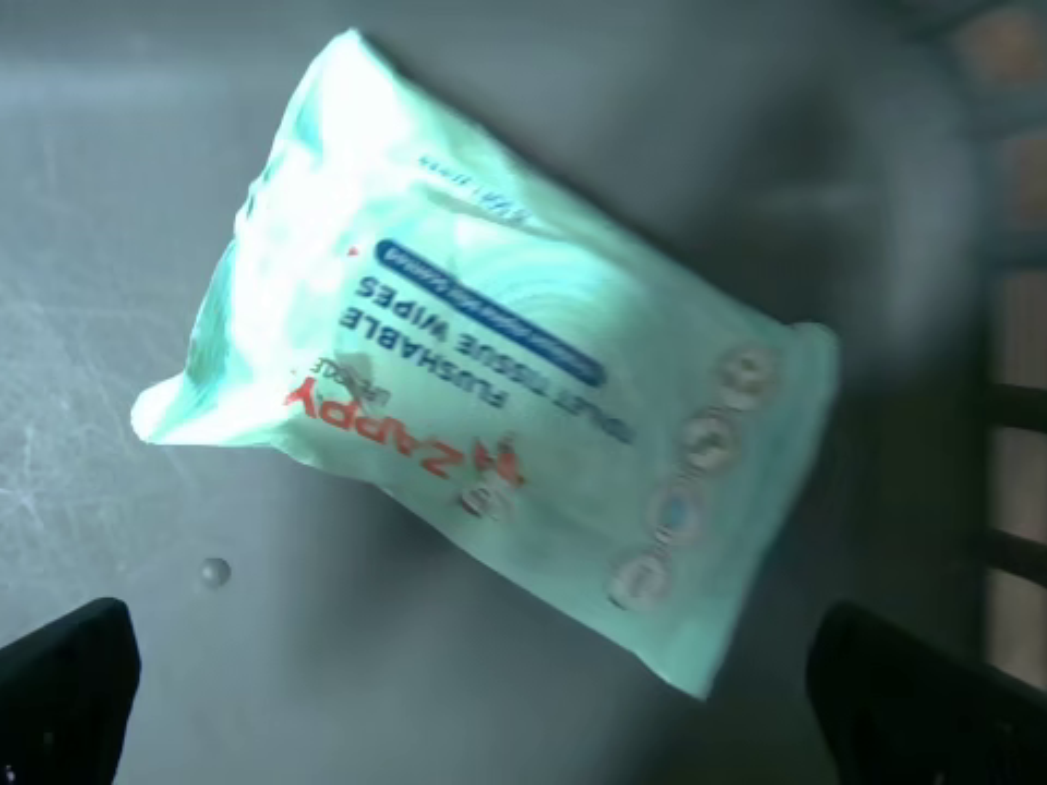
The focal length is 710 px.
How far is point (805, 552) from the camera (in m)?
0.174
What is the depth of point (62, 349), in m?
0.138
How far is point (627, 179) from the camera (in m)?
0.154
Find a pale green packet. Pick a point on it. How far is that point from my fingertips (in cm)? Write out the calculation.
Where the fingertips would meet: at (460, 644), depth ≈ 9.5 cm
Pale green packet: at (454, 341), depth ≈ 12.5 cm
Forward = object depth − fingertip depth = 12.5 − 9.5 = 3.0 cm
Right of the fingertips ≈ -0.1 cm
Down from the fingertips ≈ -4.3 cm
Distance = √(forward² + right² + down²) = √(3.0² + (-0.1)² + (-4.3)²) = 5.2 cm
